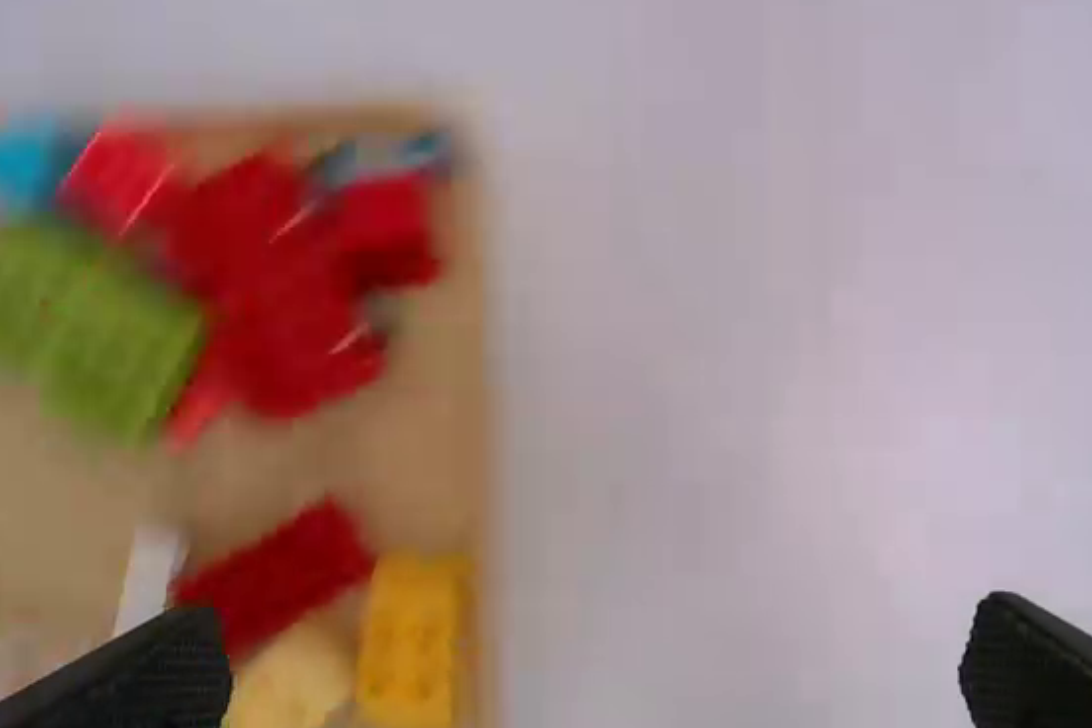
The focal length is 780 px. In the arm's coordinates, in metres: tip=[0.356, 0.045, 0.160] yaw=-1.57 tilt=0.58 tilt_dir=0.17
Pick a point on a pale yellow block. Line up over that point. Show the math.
Pale yellow block: pixel (297, 681)
Going straight down, the gripper lands at: (655, 512)
Offset right in the image ≈ -0.125 m
Offset up in the image ≈ -0.057 m
Image right, in the arm's axes = (cos(yaw), sin(yaw)) = (cos(-1.57), sin(-1.57)) = (0.001, -1.000)
Image up, in the arm's axes = (-sin(yaw), cos(yaw)) = (1.000, 0.001)
Move = offset right * image right + offset up * image up = -0.125 * (0.001, -1.000) + (-0.057) * (1.000, 0.001) = (-0.057, 0.125) m
Goal = tip + move = (0.356, 0.045) + (-0.057, 0.125) = (0.299, 0.170) m
Distance to move = sqrt((-0.057)^2 + 0.125^2) = 0.137 m
Lined up to begin with (within 0.02 m)? 0.137 >= 0.02, so no
